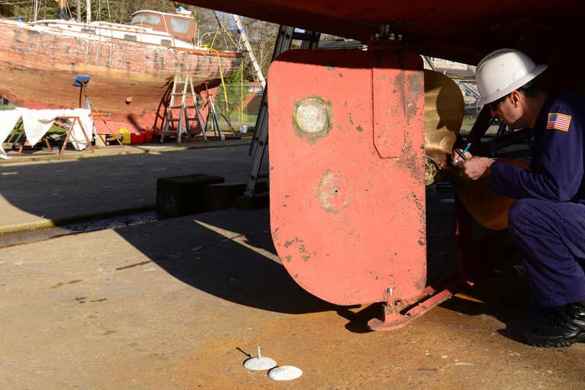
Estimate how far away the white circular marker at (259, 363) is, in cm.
198.8
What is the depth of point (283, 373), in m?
1.914
